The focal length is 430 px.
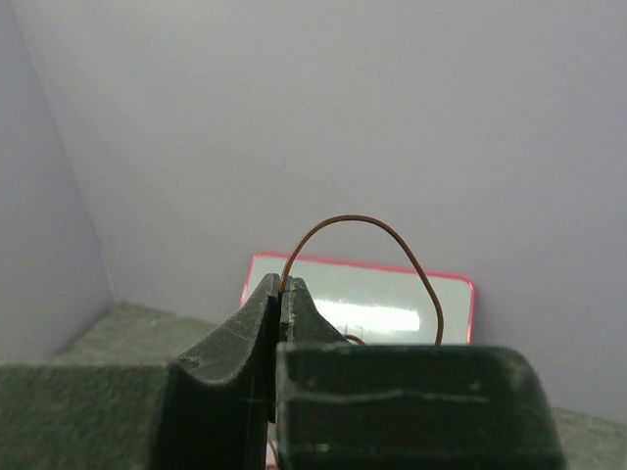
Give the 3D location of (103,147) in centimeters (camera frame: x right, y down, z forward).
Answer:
(-42.9, -17.9, 85.0)

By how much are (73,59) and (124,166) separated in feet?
0.703

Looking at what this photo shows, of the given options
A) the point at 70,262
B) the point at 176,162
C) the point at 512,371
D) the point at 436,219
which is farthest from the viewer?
the point at 70,262

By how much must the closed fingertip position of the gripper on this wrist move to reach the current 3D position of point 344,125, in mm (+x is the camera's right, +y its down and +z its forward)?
(57, -185, 503)

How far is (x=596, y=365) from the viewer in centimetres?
70.2

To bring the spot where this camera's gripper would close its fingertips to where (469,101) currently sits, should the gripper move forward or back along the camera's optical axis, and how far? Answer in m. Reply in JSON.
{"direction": "forward", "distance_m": 0.425}

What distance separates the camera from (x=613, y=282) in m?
0.627

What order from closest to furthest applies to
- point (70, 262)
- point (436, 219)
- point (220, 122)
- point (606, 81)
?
point (606, 81)
point (436, 219)
point (220, 122)
point (70, 262)

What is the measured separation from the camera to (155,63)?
0.708 m

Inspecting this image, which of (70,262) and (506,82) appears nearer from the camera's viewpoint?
(506,82)

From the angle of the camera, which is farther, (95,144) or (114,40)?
(95,144)

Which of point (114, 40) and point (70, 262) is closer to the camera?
point (114, 40)

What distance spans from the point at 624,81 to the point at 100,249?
104.6cm

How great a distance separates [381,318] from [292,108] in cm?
38.1

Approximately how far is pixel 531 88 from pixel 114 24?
0.650 meters

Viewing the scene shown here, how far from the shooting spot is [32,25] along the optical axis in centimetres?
75.3

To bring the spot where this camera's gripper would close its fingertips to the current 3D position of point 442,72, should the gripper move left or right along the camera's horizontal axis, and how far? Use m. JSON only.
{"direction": "right", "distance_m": 0.181}

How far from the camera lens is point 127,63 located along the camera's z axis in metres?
0.725

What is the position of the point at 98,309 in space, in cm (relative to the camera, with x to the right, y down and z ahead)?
(-53.5, 18.6, 103.8)

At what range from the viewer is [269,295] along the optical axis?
0.388ft

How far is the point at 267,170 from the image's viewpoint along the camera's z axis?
743 millimetres

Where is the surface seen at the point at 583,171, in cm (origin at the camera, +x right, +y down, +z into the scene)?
(35.8, -8.4, 57.0)

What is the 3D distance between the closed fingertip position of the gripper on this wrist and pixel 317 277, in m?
0.647

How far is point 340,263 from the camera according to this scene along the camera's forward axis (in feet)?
2.583

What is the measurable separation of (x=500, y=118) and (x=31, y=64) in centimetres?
84.2

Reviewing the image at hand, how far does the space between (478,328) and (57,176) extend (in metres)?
0.889

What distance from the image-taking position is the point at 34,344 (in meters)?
0.878
